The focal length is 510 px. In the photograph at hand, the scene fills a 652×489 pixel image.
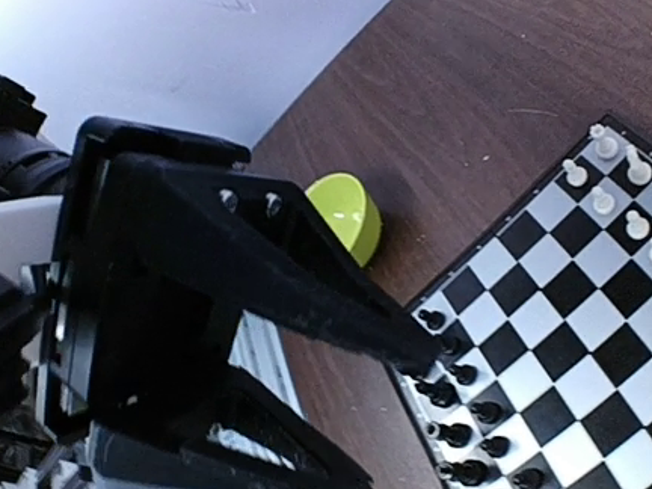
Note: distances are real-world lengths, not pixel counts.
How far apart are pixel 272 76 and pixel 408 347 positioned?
2.411 feet

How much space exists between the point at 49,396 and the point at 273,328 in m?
0.437

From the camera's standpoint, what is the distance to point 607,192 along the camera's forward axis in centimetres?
33.5

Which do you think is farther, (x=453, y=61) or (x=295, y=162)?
(x=295, y=162)

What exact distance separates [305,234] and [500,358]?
253mm

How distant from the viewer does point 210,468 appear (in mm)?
123

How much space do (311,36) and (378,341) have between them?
0.727 m

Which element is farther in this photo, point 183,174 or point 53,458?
point 53,458

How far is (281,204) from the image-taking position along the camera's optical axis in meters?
0.147

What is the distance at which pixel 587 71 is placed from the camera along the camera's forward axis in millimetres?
405

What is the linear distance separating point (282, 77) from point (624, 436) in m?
0.695

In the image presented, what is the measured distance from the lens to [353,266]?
13.8 cm

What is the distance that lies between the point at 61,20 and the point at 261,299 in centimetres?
70.7

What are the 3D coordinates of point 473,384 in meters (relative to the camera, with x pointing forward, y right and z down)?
(0.353, 0.107, 0.101)

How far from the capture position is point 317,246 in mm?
144

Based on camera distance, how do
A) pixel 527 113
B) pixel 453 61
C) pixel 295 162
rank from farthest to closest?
pixel 295 162, pixel 453 61, pixel 527 113

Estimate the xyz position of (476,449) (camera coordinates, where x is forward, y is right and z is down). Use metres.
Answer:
(0.329, 0.105, 0.142)

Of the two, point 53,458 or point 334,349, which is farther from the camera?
point 53,458

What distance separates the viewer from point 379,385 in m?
0.434

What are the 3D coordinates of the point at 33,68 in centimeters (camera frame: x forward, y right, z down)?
(65.1, -43.3, -26.6)

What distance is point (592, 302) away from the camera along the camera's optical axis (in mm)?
313

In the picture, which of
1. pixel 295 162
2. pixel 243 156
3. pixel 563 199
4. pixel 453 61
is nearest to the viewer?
pixel 243 156

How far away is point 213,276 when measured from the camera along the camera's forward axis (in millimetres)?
112
